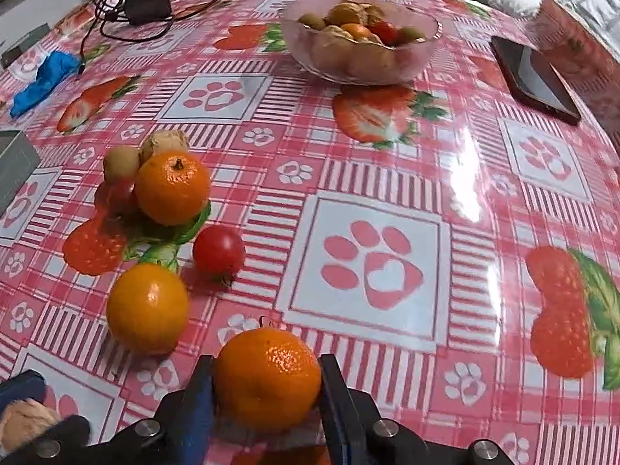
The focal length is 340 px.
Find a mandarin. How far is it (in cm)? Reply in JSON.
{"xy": [266, 373], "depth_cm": 9.5}
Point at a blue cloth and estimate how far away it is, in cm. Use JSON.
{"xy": [44, 75], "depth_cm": 29.4}
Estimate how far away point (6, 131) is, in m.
0.202
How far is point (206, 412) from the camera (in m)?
0.096
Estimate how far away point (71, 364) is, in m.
0.140
